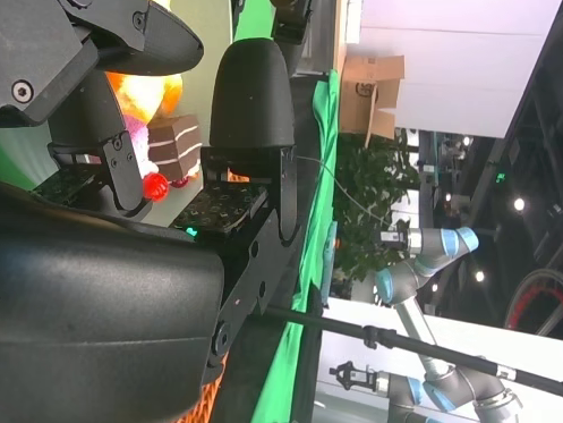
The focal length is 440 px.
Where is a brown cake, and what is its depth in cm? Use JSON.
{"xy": [175, 138], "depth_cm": 28.7}
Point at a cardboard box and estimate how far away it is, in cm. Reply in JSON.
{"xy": [372, 78], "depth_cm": 255.7}
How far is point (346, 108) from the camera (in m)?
2.695
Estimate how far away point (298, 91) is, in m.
1.388
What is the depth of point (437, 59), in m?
2.663
